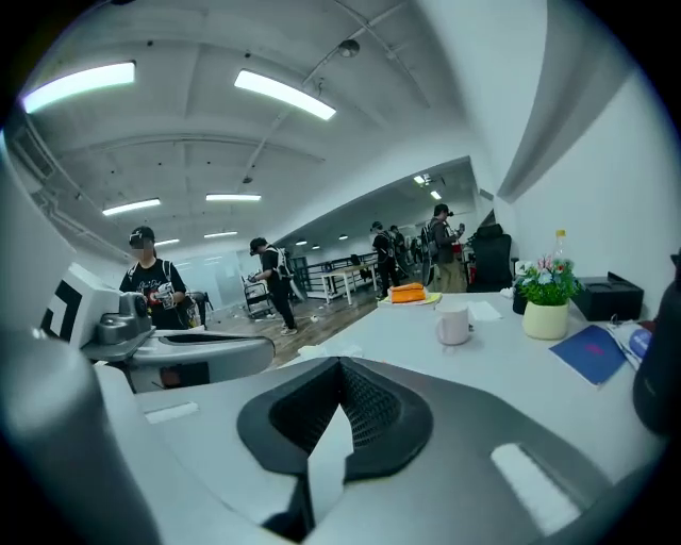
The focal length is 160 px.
### distance camera point (429, 369)
Use feet. Answer in JSON.
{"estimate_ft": 0.9}

### Tell which is farther away: point (435, 360) or point (315, 342). Answer in JSON.
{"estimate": "point (315, 342)"}

### Taking depth into account, what's the distance between point (265, 251) and point (315, 342)? Use feet. Answer in JSON.
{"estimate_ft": 4.7}

### Is it point (428, 136) or point (488, 274) that's closer to the camera? Answer in JSON.
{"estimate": "point (488, 274)"}

### Determine whether point (238, 172) is positioned farther from the camera than point (265, 251). Answer in JSON.
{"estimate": true}

### Next, the distance between point (435, 360) and point (238, 172). Use feet. Answer in JSON.
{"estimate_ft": 14.7}

